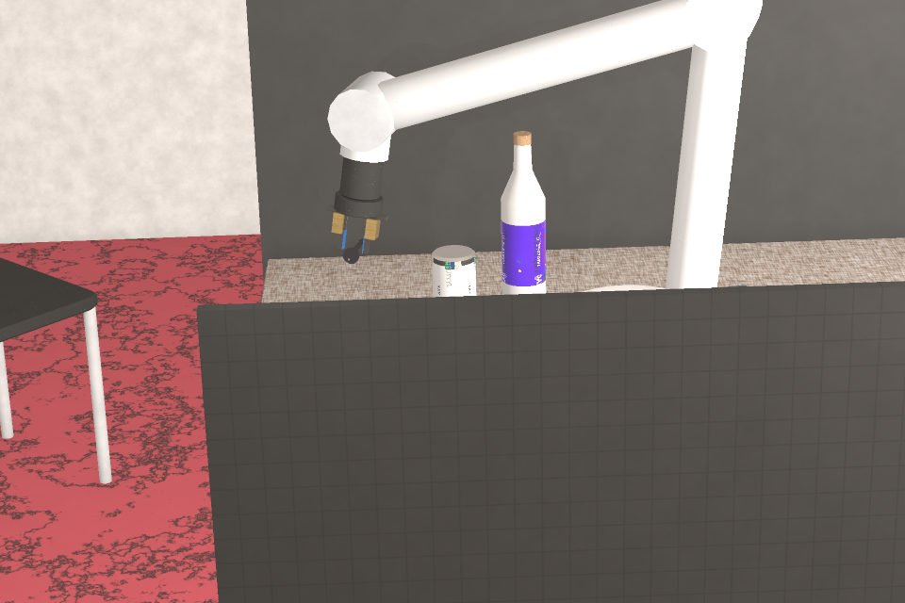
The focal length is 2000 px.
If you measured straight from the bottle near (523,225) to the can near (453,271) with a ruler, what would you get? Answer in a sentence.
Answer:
The estimated distance from the can near (453,271) to the bottle near (523,225) is 0.14 metres.
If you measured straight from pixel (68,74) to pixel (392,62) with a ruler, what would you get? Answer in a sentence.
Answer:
The estimated distance from pixel (392,62) to pixel (68,74) is 2.65 metres.
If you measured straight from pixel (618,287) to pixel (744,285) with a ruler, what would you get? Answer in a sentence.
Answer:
The estimated distance from pixel (744,285) to pixel (618,287) is 0.22 metres.
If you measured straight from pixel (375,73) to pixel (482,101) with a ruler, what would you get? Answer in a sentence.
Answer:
The estimated distance from pixel (482,101) to pixel (375,73) is 0.20 metres.
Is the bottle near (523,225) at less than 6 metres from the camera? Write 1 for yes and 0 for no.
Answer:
1
